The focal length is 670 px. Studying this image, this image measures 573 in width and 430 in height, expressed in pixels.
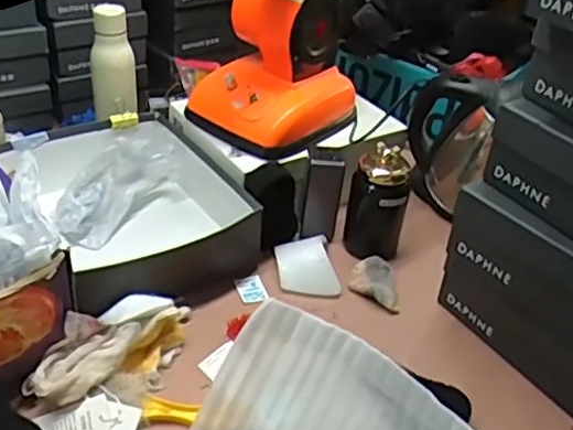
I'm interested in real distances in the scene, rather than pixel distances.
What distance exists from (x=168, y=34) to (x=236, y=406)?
80.9 cm

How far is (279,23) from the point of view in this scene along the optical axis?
2.869 feet

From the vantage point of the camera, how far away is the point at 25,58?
1.014 m

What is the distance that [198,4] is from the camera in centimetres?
114.4

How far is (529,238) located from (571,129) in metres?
0.116

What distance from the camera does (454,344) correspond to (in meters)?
0.802

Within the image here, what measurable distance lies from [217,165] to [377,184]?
21.7 centimetres

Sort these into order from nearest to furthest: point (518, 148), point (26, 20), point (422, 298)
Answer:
point (518, 148)
point (422, 298)
point (26, 20)

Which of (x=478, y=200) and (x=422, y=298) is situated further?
(x=422, y=298)

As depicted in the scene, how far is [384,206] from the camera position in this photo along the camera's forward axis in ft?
2.799

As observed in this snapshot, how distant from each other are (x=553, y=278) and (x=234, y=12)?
545 mm

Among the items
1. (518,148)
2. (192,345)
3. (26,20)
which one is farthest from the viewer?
(26,20)

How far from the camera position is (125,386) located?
0.676m

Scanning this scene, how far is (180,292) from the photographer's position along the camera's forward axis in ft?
2.807

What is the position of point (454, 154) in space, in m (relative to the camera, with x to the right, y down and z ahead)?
(0.239, -0.086, 0.950)

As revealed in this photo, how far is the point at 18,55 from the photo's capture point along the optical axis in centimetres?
100.5

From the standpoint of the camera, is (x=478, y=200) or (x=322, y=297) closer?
(x=478, y=200)

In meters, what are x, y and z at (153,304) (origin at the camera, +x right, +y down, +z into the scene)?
(-0.147, 0.099, 0.736)

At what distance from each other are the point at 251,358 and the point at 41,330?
283 millimetres

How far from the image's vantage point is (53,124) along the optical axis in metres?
1.107

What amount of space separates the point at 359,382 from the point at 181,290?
1.381ft

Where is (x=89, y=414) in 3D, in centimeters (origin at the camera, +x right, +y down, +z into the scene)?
(-19.0, 19.2, 64.5)

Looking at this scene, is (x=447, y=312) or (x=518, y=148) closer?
(x=518, y=148)
